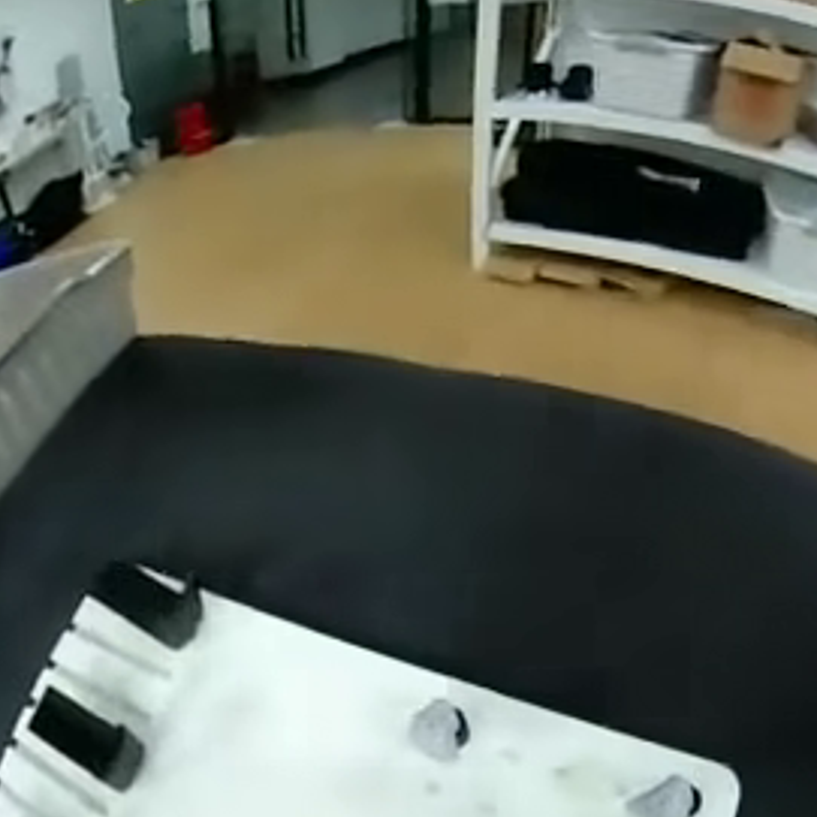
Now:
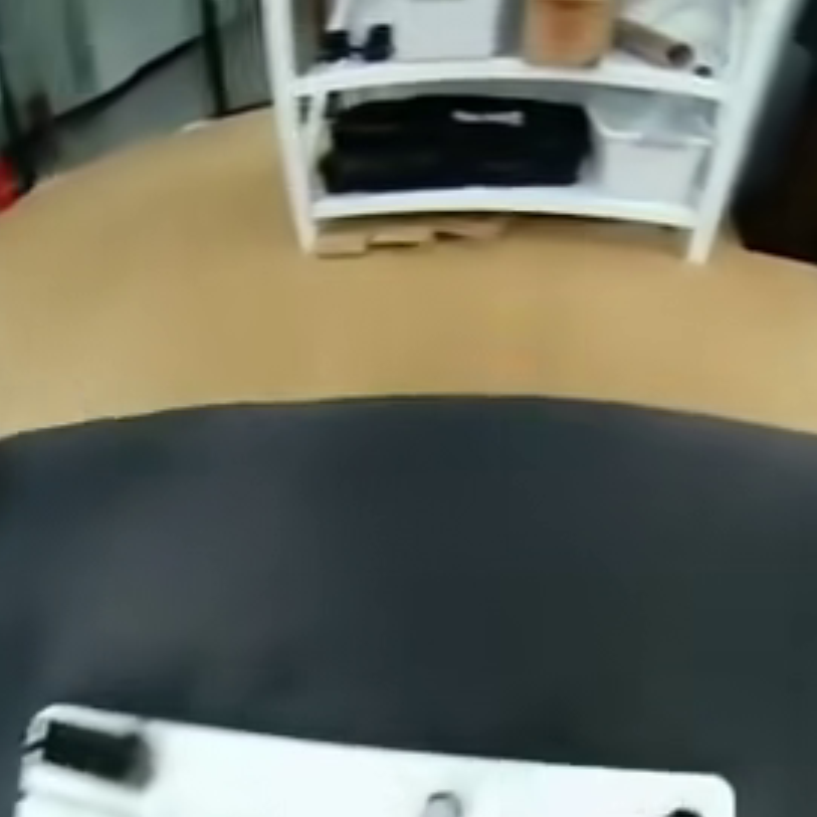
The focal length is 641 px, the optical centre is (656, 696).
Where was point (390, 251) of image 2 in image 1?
[555, 288]
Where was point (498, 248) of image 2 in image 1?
[659, 307]
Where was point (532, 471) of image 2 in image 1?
[624, 464]
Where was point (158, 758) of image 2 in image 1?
[201, 622]
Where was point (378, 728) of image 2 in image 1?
[415, 647]
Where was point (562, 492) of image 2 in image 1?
[648, 487]
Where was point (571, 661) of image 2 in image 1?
[615, 633]
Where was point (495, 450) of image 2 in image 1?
[596, 439]
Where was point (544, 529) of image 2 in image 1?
[622, 514]
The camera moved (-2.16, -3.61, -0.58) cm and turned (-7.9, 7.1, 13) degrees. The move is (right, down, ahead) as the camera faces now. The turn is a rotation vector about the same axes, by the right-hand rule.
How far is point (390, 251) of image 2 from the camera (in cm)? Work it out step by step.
In image 1: (555, 288)
Lens distortion: too large to triangulate
Depth by eye ≈ 134.1 cm
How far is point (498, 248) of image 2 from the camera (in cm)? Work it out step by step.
In image 1: (659, 307)
Lens distortion: too large to triangulate
Depth by eye ≈ 140.6 cm
